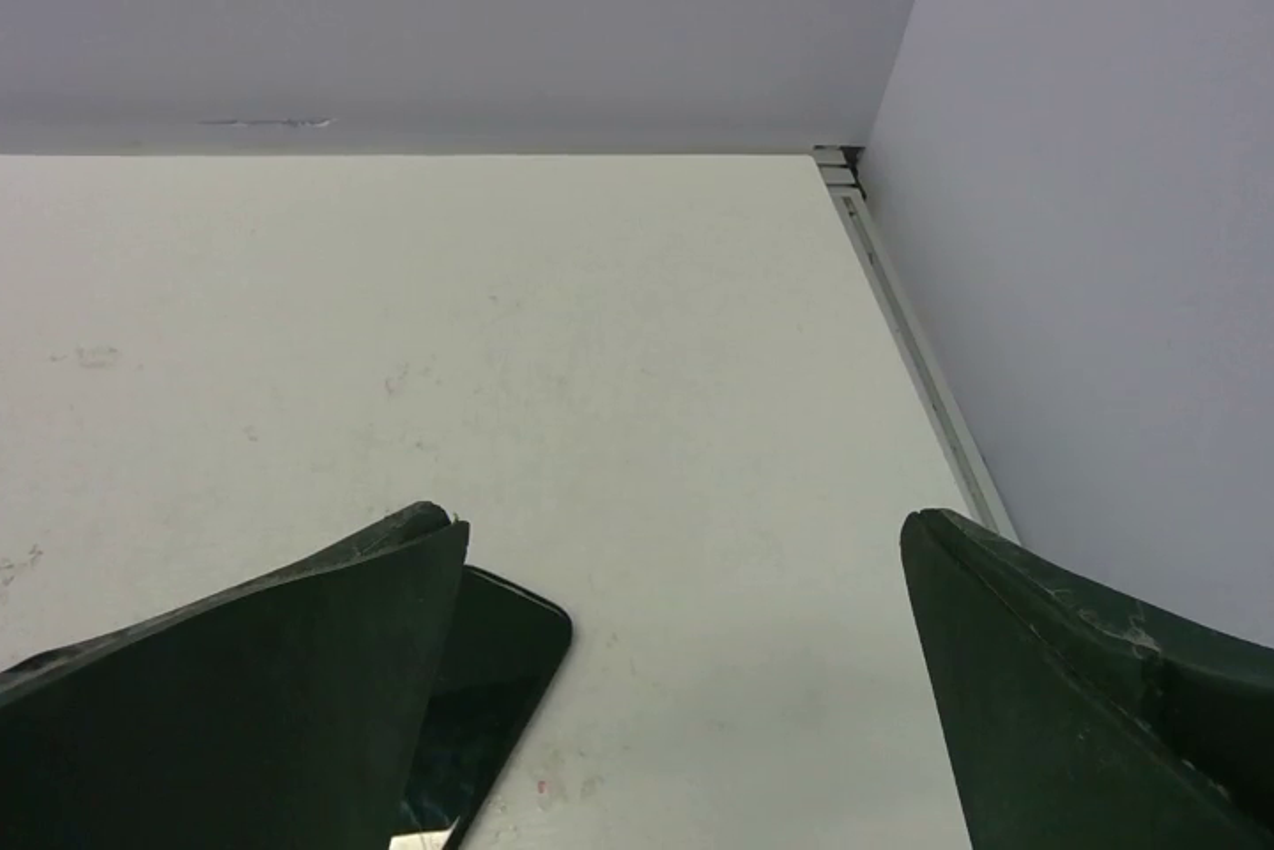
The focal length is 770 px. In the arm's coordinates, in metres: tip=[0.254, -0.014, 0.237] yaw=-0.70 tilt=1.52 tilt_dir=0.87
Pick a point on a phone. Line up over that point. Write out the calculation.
Phone: at (510, 627)
Where the gripper would land: (627, 793)
Offset right in the picture ≈ -0.061 m
Offset up in the picture ≈ 0.070 m
Picture right, in the arm's axes = (cos(yaw), sin(yaw)) = (cos(-0.70), sin(-0.70)) = (0.765, -0.644)
Picture up, in the arm's axes = (-sin(yaw), cos(yaw)) = (0.644, 0.765)
Move = offset right × picture right + offset up × picture up = -0.061 × (0.765, -0.644) + 0.070 × (0.644, 0.765) = (-0.002, 0.093) m
New position = tip + move = (0.254, -0.014) + (-0.002, 0.093) = (0.252, 0.079) m
Distance to move = √((-0.002)² + 0.093²) = 0.093 m
Lined up to begin with (within 0.02 m)? 0.093 ≥ 0.02, so no
